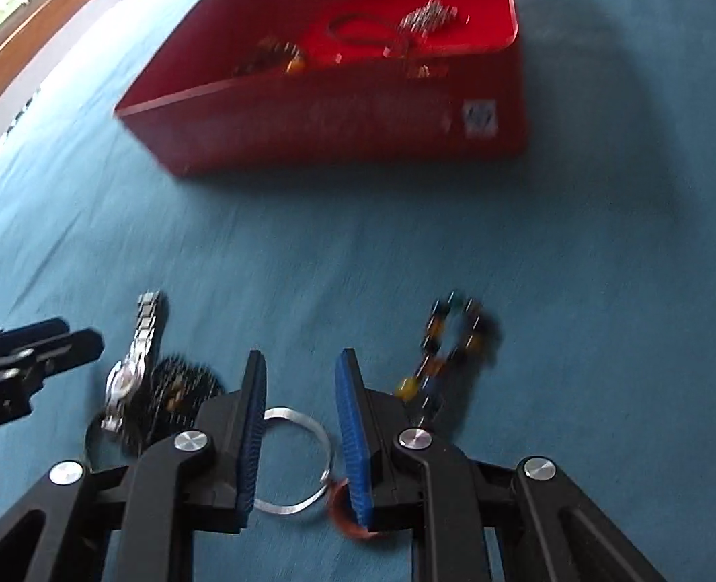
From the camera's viewpoint, is the point at (103, 374) closer in than the point at (460, 260)? Yes or no? Answer: no
Which sits further from the lens, the point at (33, 6) or the point at (298, 574)? Answer: the point at (33, 6)
From where the camera is, is the point at (616, 219) the more distant one compared to the point at (415, 5)? Yes or no? Answer: no
